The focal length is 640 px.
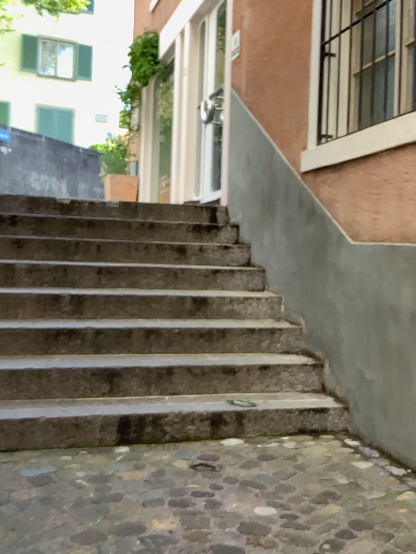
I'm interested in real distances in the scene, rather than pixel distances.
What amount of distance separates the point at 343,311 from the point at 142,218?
6.76 feet

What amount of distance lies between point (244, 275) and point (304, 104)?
4.16 feet

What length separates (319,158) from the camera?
144 inches

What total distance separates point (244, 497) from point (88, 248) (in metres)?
2.52

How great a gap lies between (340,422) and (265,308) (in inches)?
41.6

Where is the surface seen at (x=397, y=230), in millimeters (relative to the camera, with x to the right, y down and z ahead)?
(870, -214, 2943)

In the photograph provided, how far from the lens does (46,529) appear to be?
7.03ft

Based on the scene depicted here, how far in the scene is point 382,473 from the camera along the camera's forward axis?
273cm

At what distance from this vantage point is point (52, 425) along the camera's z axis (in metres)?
2.99

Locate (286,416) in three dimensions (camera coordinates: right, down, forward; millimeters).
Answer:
(402, 711, 3338)

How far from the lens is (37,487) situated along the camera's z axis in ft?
8.12

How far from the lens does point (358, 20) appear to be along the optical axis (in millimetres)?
3344

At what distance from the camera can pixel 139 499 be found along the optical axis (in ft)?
7.86

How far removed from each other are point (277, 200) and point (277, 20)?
50.6 inches

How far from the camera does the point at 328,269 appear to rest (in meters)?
3.59

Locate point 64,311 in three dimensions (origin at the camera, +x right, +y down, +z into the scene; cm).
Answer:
(-86, 21, 391)

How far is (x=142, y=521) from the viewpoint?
2.23 m

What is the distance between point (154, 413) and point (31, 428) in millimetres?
569
